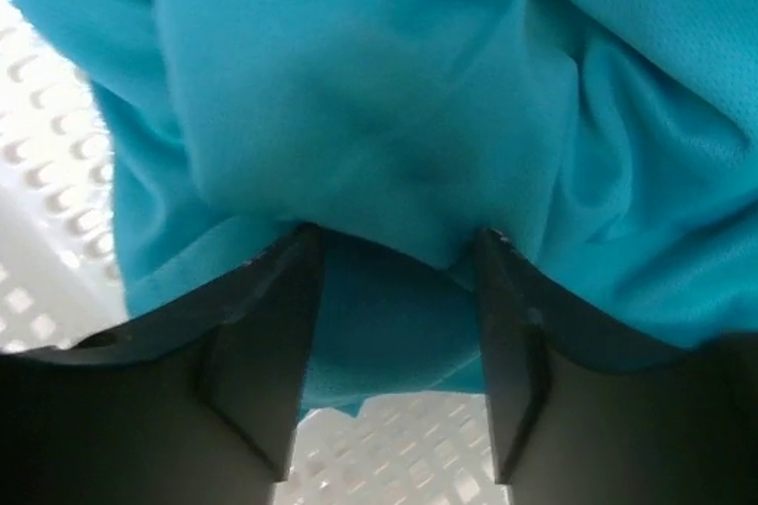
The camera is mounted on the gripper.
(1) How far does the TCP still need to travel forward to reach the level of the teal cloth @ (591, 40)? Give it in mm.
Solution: 31
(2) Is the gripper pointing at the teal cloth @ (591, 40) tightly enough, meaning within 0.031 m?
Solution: no
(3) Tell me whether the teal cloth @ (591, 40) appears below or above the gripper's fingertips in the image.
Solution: above
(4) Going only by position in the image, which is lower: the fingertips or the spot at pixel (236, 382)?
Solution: the spot at pixel (236, 382)
